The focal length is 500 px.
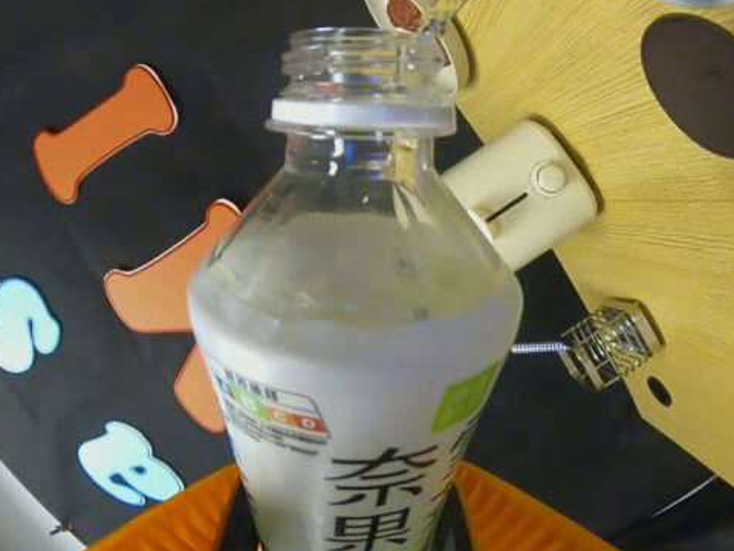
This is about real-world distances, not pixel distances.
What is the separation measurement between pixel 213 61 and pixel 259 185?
245 mm

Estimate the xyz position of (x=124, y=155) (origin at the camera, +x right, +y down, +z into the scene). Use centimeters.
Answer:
(-39.6, -22.2, 73.1)

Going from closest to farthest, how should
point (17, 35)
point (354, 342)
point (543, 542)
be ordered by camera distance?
point (354, 342) < point (543, 542) < point (17, 35)

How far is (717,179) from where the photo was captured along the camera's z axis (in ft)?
0.81

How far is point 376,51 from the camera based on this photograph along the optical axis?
0.07 meters

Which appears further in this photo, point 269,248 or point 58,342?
point 58,342

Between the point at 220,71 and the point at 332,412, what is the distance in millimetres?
762

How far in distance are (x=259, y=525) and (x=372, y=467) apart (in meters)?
0.05

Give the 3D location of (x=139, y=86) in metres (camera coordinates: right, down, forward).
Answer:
(-0.371, -0.353, 0.708)

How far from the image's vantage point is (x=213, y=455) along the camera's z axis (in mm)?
832

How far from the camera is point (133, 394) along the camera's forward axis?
2.680 feet

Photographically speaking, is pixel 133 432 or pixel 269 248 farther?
pixel 133 432

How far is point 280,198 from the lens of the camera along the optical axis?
3.35 inches

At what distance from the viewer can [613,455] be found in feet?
2.51

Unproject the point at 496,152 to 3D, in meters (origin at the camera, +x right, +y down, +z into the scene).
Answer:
(0.114, -0.123, 0.418)

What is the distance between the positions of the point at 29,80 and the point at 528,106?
86.6cm

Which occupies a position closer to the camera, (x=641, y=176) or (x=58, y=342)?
(x=641, y=176)

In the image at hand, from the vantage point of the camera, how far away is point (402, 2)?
44.1 cm

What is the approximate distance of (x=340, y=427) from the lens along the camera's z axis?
78mm

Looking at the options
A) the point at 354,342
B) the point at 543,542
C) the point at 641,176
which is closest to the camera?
the point at 354,342

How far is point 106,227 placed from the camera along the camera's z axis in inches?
29.74

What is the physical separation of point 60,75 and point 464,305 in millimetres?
942

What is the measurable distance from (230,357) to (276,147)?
683 mm
